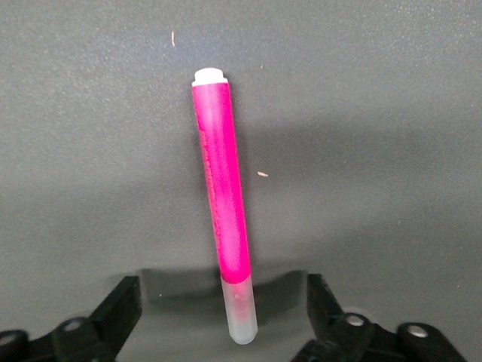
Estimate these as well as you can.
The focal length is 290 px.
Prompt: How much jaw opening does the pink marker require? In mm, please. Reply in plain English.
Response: Just about 15 millimetres.

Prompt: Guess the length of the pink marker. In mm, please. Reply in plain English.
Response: Estimated 140 millimetres.

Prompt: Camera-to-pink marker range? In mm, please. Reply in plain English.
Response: I'd estimate 122 millimetres.

